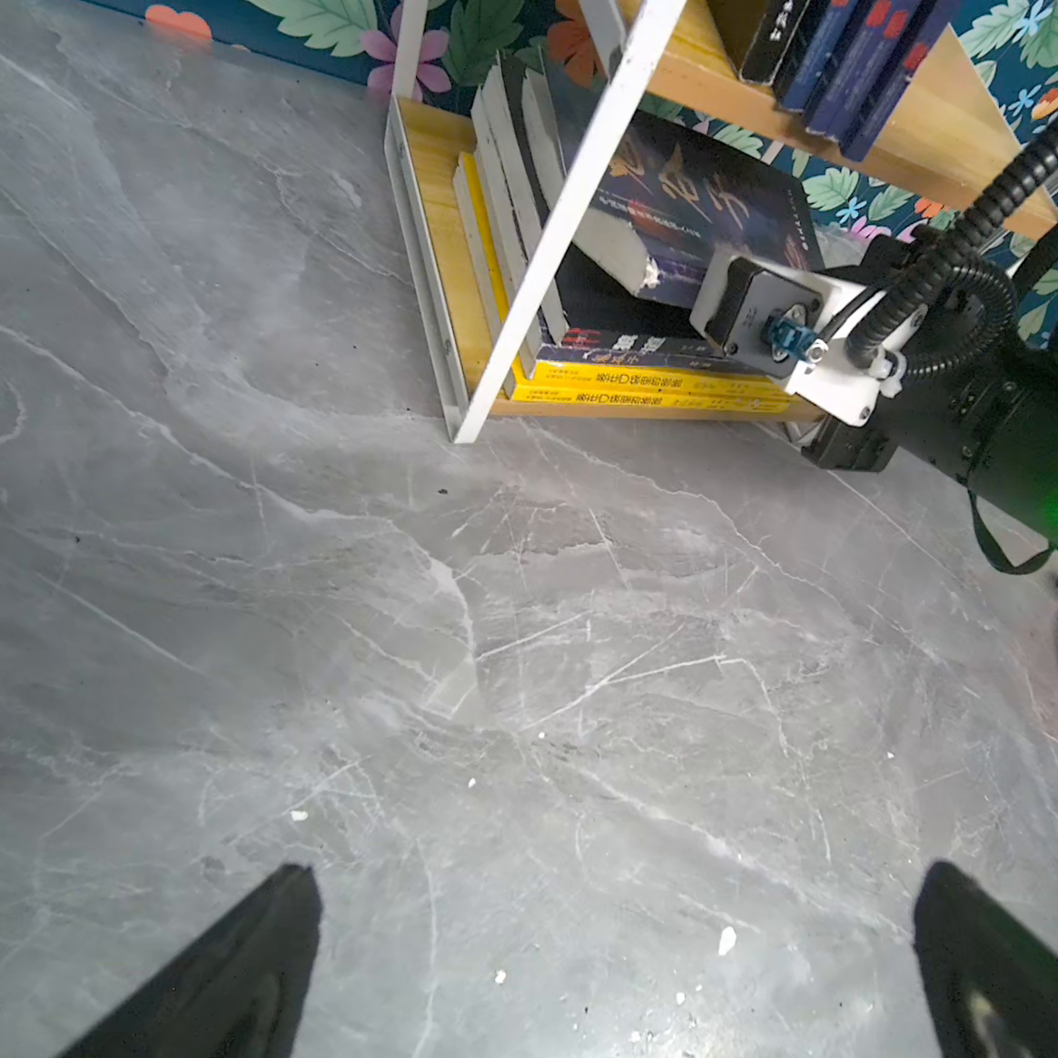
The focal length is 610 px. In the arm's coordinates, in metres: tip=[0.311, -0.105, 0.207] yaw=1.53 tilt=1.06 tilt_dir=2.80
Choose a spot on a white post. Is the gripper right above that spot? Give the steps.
White post: at (610, 119)
Spot straight below the gripper: (385, 919)
Error right in the image ≈ -0.004 m
Error up in the image ≈ 0.195 m
Image right, in the arm's axes = (cos(yaw), sin(yaw)) = (cos(1.53), sin(1.53)) = (0.041, 0.999)
Image up, in the arm's axes = (-sin(yaw), cos(yaw)) = (-0.999, 0.041)
Move = error right × image right + error up × image up = -0.004 × (0.041, 0.999) + 0.195 × (-0.999, 0.041) = (-0.195, 0.004) m
Goal = tip + move = (0.311, -0.105) + (-0.195, 0.004) = (0.116, -0.101) m
Distance to move = √((-0.195)² + 0.004²) = 0.195 m
Lined up (within 0.02 m)? 0.195 ≥ 0.02, so no
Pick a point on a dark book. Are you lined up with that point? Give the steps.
Dark book: at (870, 123)
Spot straight below the gripper: (385, 919)
Error right in the image ≈ 0.077 m
Error up in the image ≈ 0.214 m
Image right, in the arm's axes = (cos(yaw), sin(yaw)) = (cos(1.53), sin(1.53)) = (0.041, 0.999)
Image up, in the arm's axes = (-sin(yaw), cos(yaw)) = (-0.999, 0.041)
Move = error right × image right + error up × image up = 0.077 × (0.041, 0.999) + 0.214 × (-0.999, 0.041) = (-0.211, 0.086) m
Goal = tip + move = (0.311, -0.105) + (-0.211, 0.086) = (0.100, -0.019) m
Distance to move = √((-0.211)² + 0.086²) = 0.228 m
Lined up (within 0.02 m)? 0.228 ≥ 0.02, so no
